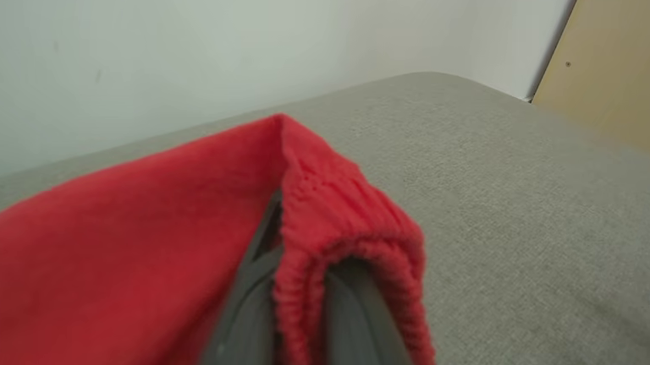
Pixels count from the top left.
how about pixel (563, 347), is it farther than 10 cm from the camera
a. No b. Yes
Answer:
b
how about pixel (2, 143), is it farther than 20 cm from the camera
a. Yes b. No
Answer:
a
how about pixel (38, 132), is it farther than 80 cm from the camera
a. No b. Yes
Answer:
a
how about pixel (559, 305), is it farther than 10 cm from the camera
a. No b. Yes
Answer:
b
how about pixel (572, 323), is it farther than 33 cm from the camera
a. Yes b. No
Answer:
b
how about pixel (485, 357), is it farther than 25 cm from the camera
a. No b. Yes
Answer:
a
